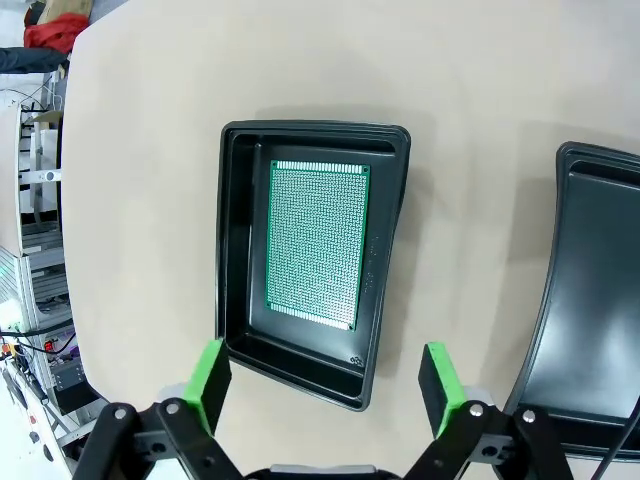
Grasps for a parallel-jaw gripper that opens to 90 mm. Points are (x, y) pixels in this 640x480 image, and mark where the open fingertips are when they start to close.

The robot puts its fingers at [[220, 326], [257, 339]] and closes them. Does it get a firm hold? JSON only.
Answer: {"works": false, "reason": "off_balance"}

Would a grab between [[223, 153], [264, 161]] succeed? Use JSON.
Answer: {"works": false, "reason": "off_balance"}

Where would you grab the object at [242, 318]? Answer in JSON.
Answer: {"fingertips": [[286, 388], [309, 336]]}

